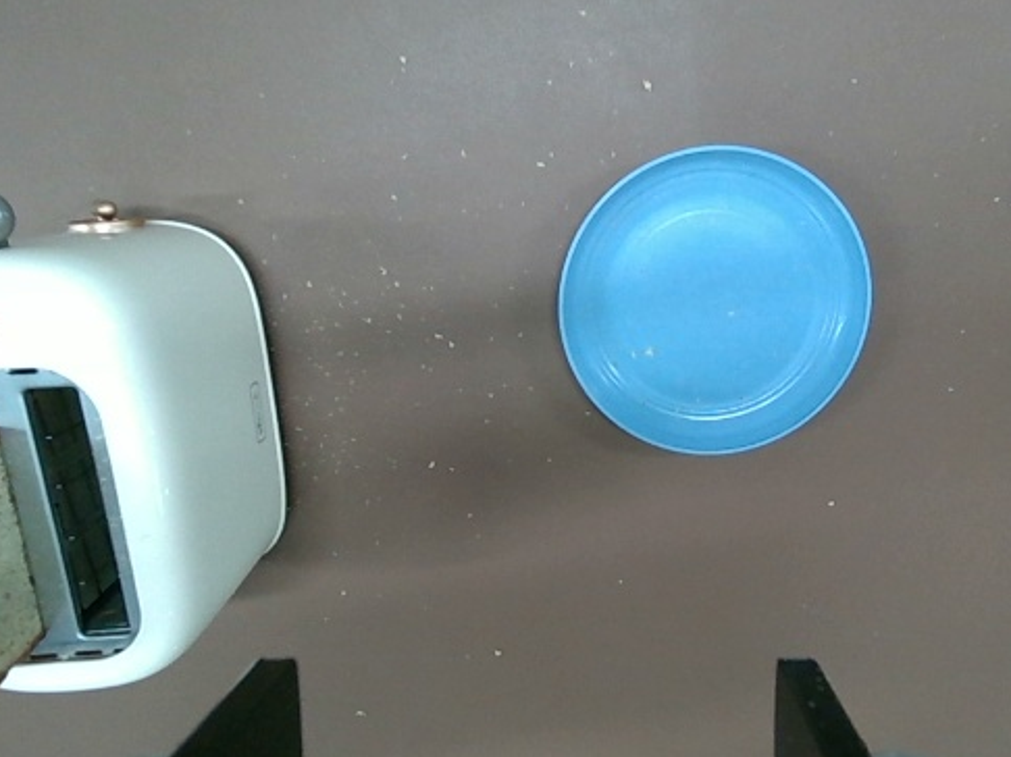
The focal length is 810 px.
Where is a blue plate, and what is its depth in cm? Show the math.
Pixel: (716, 277)
Opposite edges: (560, 300), (870, 300)
Size in the image = 870 - 560 = 310 px
True size: about 19.8 cm
Depth = focal length * true size / size in the image = 810 * 19.8 / 310 = 51.7 cm
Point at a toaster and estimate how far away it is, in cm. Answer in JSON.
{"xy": [107, 340], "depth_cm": 36.0}
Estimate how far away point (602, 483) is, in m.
0.563
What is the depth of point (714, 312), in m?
0.528
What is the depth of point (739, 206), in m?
0.508
